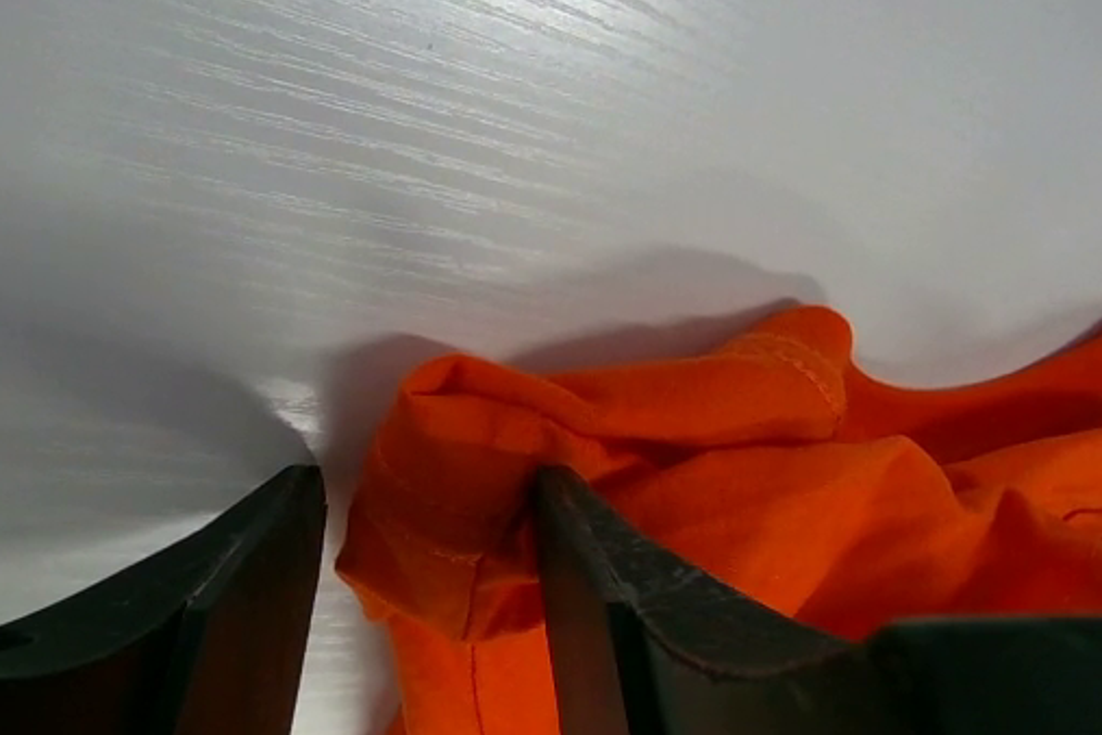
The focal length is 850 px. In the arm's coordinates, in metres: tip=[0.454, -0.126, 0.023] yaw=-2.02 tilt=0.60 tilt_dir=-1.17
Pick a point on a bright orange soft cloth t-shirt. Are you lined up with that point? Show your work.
Bright orange soft cloth t-shirt: pixel (857, 503)
Where the gripper would land if it went straight down: (422, 478)
Offset right in the image: about 0.093 m
Offset up in the image: about -0.022 m
Image right, in the arm's axes = (cos(yaw), sin(yaw)) = (cos(-2.02), sin(-2.02)) = (-0.434, -0.901)
Image up, in the arm's axes = (-sin(yaw), cos(yaw)) = (0.901, -0.434)
Move = offset right * image right + offset up * image up = 0.093 * (-0.434, -0.901) + (-0.022) * (0.901, -0.434) = (-0.060, -0.074) m
Goal = tip + move = (0.454, -0.126) + (-0.060, -0.074) = (0.394, -0.200) m
Distance to move = sqrt((-0.060)^2 + (-0.074)^2) = 0.095 m
Lined up (within 0.02 m)? 0.095 >= 0.02, so no
